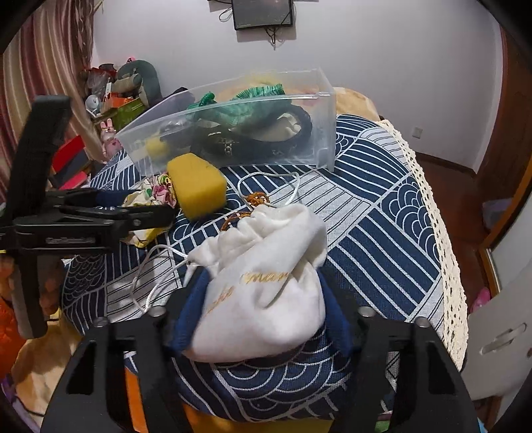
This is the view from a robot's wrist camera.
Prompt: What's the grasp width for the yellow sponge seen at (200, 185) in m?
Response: 0.040

